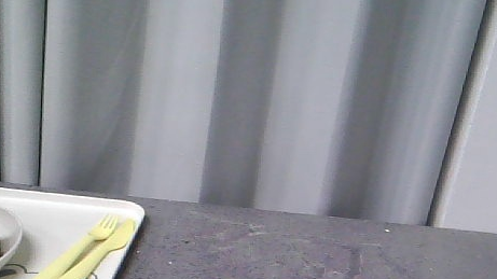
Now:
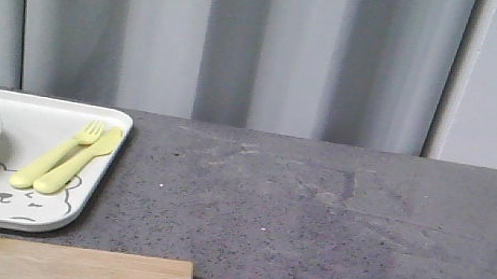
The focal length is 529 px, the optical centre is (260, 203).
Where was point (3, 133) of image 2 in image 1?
[24, 235]
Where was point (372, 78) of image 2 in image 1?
[370, 153]
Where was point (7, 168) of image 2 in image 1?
[27, 271]
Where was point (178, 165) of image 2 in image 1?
[189, 253]
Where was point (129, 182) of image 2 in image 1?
[143, 275]
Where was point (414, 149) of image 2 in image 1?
[419, 217]
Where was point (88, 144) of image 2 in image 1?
[103, 239]
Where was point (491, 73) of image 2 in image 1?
[484, 144]
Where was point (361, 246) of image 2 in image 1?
out of view
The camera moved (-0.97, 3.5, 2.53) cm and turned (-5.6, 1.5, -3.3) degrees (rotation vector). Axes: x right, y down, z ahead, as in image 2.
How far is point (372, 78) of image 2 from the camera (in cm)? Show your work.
In image 1: (370, 153)
Lens distortion: small
With the camera's turn undone = (370, 153) rotated by (5.6, -1.5, 3.3) degrees = (361, 107)
Shift in y = 107 - 78 = 29 px
Pixels from centre = 107 - 203 = -96 px
Depth = (focal length * move down - pixels from centre * move ahead) / shift = (529 * 3.5 - (-96) * 2.53) / 29 = (1851.5 - (-242.88)) / 29 = 2094.38 / 29 = 72.2 cm
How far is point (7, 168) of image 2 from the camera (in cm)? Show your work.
In image 1: (27, 271)
Lens distortion: small
With the camera's turn undone = (27, 271) rotated by (5.6, -1.5, 3.3) degrees = (10, 205)
Shift in y = 205 - 168 = 37 px
Pixels from centre = 205 - 203 = 2 px
Depth = (focal length * move down - pixels from centre * move ahead) / shift = (529 * 3.5 - 2 * 2.53) / 37 = (1851.5 - 5.06) / 37 = 1846.44 / 37 = 49.9 cm
